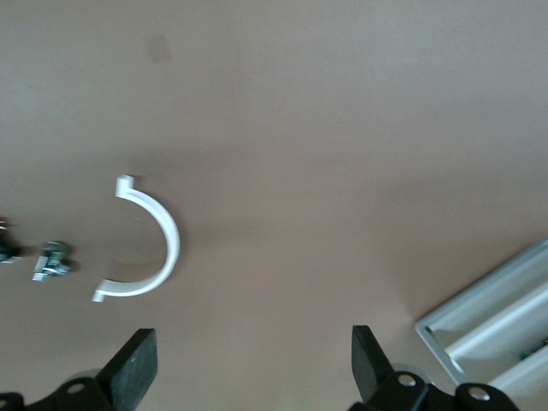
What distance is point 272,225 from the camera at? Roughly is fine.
That's 48 centimeters.
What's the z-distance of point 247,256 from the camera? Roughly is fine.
The camera is 50 centimeters from point 247,256.
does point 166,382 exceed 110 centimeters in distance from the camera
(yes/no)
No.
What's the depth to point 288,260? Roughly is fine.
About 50 centimeters from the camera.
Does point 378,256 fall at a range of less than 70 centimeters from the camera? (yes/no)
Yes.
